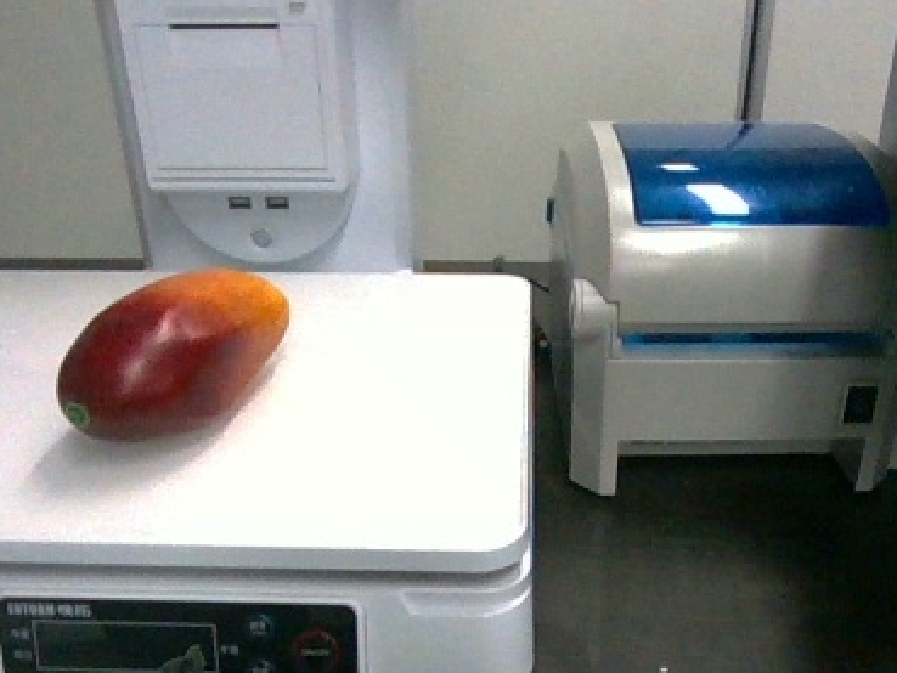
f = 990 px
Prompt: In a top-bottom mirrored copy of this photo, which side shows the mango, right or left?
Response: Left.

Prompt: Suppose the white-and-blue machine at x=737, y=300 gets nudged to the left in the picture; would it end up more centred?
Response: Yes.

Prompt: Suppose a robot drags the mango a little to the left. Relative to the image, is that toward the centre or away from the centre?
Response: Away from the centre.

